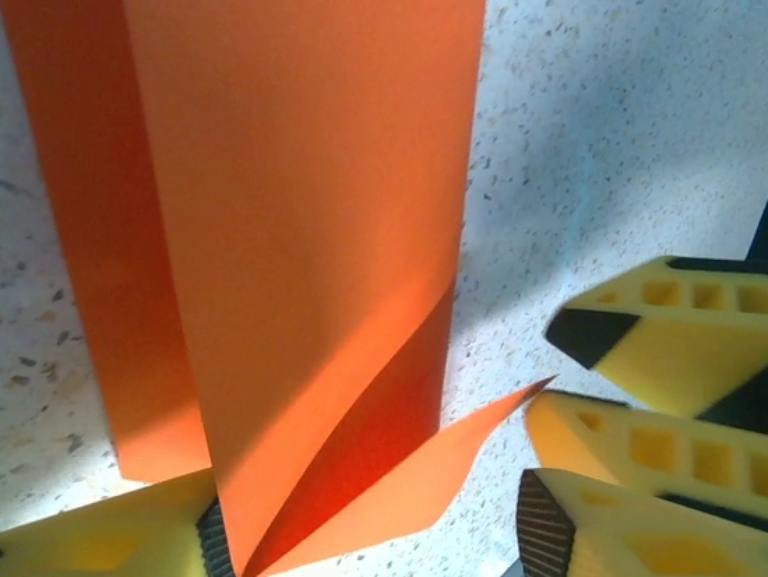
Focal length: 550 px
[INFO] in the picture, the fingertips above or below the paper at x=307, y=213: below
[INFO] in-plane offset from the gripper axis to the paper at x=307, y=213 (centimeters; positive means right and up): (-2, 4)
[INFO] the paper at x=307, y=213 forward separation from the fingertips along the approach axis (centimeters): 3
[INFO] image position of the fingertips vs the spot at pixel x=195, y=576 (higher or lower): higher
